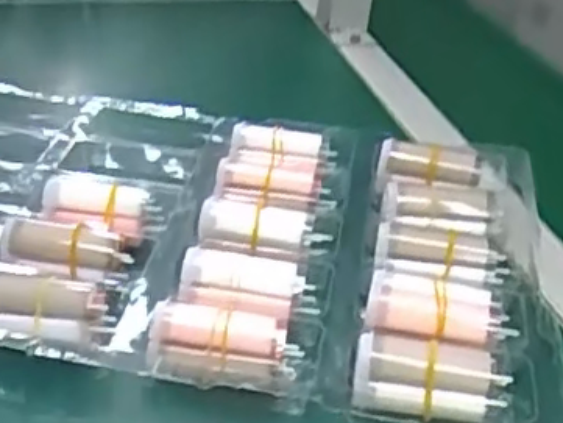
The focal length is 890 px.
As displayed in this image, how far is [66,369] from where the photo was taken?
1.343 ft

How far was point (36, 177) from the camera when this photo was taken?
0.586 meters

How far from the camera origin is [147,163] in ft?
2.043

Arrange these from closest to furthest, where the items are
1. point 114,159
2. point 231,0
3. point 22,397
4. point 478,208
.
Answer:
point 22,397, point 478,208, point 114,159, point 231,0

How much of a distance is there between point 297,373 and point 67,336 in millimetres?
113

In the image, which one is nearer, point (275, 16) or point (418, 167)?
point (418, 167)

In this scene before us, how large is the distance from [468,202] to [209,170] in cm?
17.4

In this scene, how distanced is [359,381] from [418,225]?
0.476 feet

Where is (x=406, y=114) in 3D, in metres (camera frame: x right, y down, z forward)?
(0.135, -0.105, 1.000)

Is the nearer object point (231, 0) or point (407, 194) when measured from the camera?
point (407, 194)

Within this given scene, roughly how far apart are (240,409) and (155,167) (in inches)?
9.95

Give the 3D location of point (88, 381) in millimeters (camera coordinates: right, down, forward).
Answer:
(-91, 80, 409)

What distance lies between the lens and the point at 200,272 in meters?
0.473

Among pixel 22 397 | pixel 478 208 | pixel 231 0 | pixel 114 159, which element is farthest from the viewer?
pixel 231 0

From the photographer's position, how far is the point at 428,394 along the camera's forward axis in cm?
41.5

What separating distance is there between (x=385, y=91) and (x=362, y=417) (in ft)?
1.969

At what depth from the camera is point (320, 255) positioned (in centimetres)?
51.9

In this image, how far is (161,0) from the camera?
3.071ft

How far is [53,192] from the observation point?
0.532 meters

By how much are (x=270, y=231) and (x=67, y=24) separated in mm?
517

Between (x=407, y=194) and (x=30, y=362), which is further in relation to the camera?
(x=407, y=194)

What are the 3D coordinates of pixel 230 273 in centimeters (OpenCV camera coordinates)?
(-2.8, 3.4, 47.9)

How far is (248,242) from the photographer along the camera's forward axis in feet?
1.670
